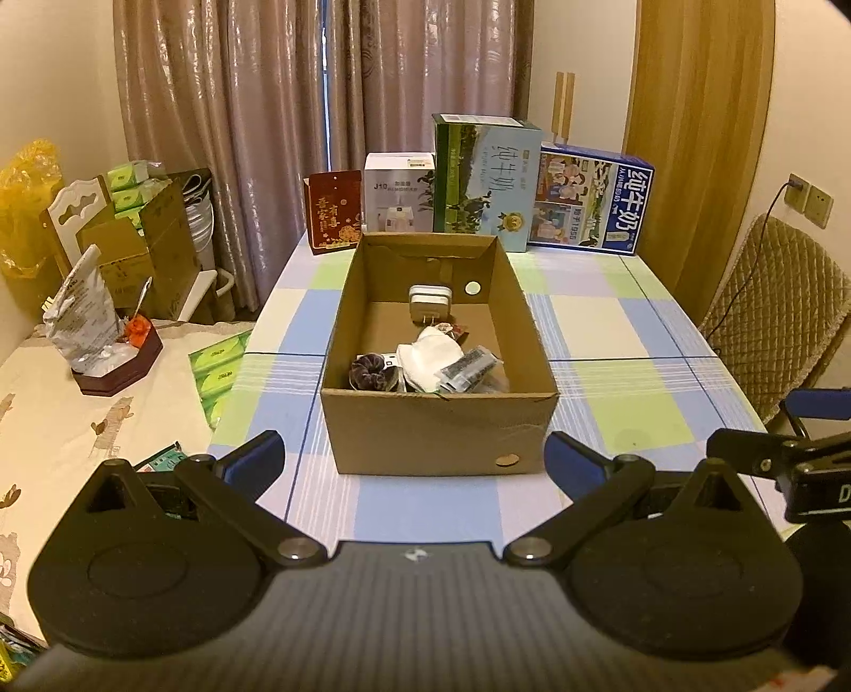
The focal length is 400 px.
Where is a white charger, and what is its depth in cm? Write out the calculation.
Pixel: (428, 304)
Endpoints: (409, 305), (451, 305)
Apparent size = 451 - 409 = 42 px
Actual size ~ 6.2 cm
Distance = focal length * actual size / apparent size = 400 * 6.2 / 42 = 59.0 cm
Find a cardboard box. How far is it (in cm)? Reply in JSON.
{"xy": [436, 434], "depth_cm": 36.1}
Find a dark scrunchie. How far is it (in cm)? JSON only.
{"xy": [372, 370], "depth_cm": 45.7}
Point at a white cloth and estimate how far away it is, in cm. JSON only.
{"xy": [428, 353], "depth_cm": 50.2}
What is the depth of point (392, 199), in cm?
73.2
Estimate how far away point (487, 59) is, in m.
1.30
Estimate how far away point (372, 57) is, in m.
1.27
